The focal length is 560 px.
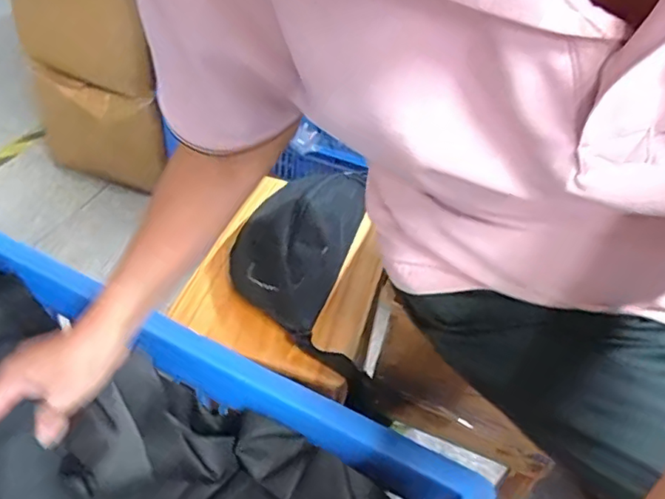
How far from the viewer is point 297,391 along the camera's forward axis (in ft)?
1.81

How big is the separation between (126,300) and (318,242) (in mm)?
295

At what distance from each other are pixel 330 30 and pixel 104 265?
1.12 meters

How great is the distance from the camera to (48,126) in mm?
1461

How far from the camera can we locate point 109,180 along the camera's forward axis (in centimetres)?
142.3

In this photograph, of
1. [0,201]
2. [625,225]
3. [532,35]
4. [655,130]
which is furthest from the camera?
[0,201]

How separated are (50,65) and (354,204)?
33.60 inches

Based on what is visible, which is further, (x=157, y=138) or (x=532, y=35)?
(x=157, y=138)

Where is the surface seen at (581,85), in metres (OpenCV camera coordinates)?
(0.096, -0.063, 0.222)

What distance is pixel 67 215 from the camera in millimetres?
1333

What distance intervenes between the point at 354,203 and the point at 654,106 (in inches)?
20.87

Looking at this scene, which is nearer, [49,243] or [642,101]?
[642,101]

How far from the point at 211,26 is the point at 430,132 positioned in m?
0.11

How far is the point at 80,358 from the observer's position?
1.435 feet

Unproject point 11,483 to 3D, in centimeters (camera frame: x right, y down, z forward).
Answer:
(-27.8, 20.3, 46.9)

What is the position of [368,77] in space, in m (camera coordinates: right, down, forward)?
(0.016, -0.079, 0.258)

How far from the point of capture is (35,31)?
1.16 m

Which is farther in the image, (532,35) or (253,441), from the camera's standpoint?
(253,441)

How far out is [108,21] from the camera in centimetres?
118.1

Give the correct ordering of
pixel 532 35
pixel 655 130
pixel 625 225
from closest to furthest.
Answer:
pixel 532 35
pixel 655 130
pixel 625 225

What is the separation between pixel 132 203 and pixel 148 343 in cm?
86.4

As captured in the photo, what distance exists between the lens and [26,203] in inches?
53.33

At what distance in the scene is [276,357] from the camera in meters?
0.64
